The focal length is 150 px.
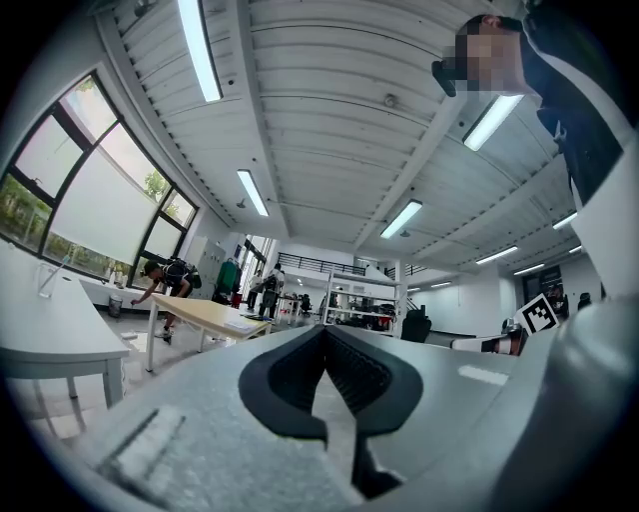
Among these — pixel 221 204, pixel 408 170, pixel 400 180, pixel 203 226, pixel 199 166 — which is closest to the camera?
pixel 408 170

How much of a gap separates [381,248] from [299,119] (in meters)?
3.714

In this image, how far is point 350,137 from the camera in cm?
151.2

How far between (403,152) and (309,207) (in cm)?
192.2

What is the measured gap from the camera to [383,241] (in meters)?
3.832

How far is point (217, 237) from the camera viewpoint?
11.802 feet

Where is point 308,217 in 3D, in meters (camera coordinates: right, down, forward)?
(-0.308, -0.793, 3.389)

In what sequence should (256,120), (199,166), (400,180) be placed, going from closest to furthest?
(256,120)
(400,180)
(199,166)

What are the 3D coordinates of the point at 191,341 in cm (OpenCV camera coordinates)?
(-193.9, 133.2, 163.4)

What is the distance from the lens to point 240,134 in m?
1.586

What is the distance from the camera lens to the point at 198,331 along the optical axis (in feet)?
6.645

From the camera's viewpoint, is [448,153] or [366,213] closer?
[448,153]

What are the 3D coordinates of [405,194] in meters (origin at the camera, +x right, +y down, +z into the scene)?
(1.364, -0.934, 2.175)

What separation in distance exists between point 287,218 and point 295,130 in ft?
6.899

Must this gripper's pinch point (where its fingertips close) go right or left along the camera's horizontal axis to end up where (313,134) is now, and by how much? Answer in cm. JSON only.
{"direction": "left", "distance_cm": 11.0}

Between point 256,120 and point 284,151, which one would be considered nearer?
point 256,120

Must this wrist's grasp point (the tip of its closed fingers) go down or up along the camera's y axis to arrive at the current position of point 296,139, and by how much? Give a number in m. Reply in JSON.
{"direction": "up", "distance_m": 1.478}

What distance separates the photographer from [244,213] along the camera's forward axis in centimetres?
366.3

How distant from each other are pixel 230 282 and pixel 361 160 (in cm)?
442.1

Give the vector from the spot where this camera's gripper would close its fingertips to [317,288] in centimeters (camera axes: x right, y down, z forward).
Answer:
(-16.9, 124.4, 518.5)

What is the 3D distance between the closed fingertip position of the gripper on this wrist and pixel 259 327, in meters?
1.376

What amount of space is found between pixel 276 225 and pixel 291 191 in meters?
1.622

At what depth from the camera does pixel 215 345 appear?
187.6 cm

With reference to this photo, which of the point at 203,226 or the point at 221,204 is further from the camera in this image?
the point at 221,204

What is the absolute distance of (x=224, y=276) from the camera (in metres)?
3.873

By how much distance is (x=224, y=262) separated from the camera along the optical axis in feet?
12.884

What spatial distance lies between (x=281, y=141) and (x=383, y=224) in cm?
245.1
